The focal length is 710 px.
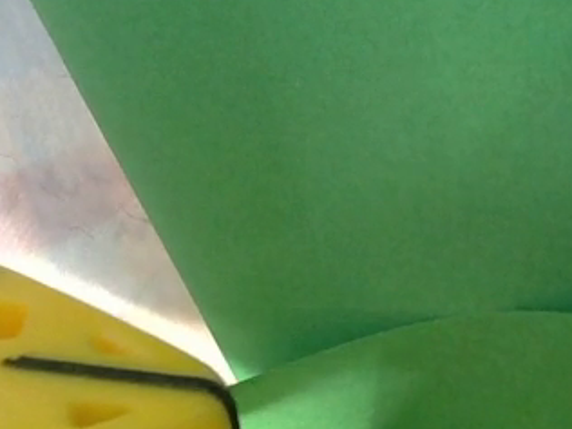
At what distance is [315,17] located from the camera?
72 mm

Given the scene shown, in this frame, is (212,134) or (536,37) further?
(212,134)

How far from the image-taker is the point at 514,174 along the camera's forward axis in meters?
0.062

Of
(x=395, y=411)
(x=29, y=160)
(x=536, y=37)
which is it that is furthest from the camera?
(x=29, y=160)

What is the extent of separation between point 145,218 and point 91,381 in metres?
0.040

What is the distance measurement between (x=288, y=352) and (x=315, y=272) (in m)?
0.015

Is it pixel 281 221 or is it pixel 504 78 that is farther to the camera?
pixel 281 221

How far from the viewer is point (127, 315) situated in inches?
4.96

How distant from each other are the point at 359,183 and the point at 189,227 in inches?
1.31

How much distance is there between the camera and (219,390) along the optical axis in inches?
3.10

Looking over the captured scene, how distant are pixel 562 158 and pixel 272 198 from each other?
0.124ft

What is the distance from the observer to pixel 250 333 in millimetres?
101

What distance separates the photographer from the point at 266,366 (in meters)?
0.101

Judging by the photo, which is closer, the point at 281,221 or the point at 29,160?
the point at 281,221

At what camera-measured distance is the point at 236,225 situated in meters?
0.094

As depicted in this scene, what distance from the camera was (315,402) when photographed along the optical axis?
0.094 meters

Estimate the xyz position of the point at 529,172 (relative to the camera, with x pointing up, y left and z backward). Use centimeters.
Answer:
(0.4, -2.2, -6.1)

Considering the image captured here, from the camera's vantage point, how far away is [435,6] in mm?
62

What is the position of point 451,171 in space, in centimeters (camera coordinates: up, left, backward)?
(0.4, -1.6, -6.7)

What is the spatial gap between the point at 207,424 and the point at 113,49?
5.1cm

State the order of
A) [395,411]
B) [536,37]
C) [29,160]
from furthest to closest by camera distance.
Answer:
[29,160] > [395,411] > [536,37]

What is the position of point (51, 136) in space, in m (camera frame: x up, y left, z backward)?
(0.012, 0.037, -0.120)
